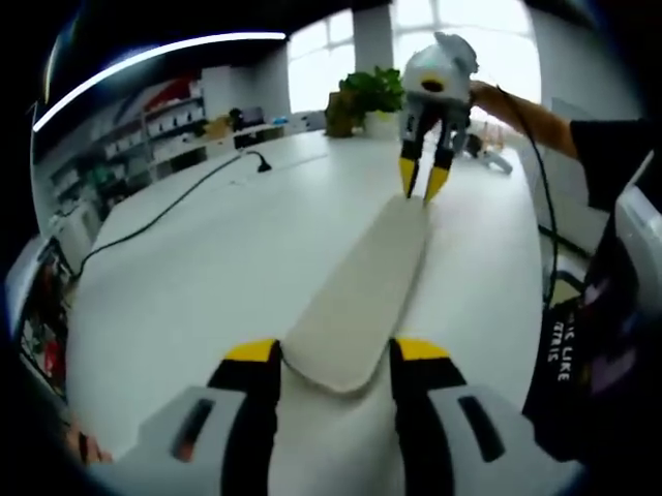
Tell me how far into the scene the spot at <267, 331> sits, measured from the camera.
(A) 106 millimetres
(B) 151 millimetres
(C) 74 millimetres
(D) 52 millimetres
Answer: B
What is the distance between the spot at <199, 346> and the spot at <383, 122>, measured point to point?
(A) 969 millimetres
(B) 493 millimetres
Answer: A
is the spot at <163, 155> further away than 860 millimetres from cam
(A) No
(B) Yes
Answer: B
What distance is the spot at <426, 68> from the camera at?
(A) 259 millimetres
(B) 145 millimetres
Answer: B
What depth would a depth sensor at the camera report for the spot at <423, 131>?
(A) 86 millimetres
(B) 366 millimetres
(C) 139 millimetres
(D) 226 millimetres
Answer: D
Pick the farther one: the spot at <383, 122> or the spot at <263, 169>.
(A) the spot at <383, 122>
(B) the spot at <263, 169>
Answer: A
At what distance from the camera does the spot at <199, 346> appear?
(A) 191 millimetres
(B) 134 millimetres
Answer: B
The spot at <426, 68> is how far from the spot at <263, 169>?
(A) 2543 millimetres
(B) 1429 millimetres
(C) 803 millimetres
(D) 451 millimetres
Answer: D
